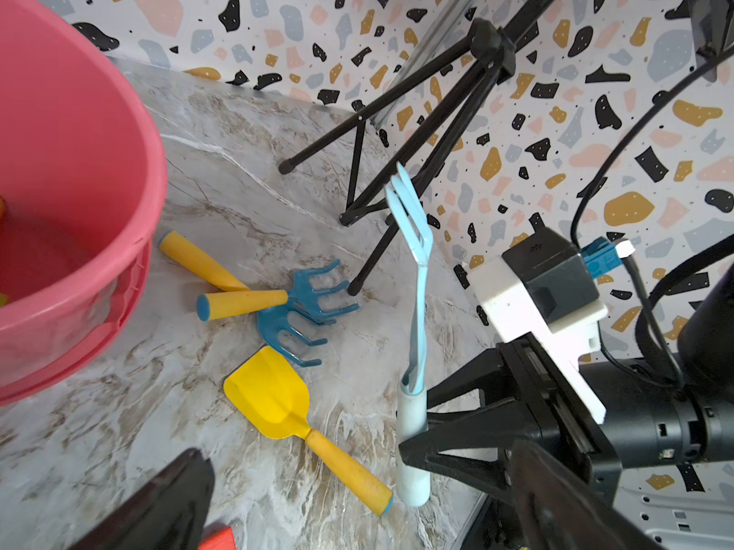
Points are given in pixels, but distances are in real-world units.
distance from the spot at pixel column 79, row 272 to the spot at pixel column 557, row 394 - 24 centimetres
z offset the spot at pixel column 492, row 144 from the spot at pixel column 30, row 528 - 47 centimetres
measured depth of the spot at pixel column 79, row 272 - 13 centimetres
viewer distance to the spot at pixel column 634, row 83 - 52 centimetres
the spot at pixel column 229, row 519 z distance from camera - 27 centimetres
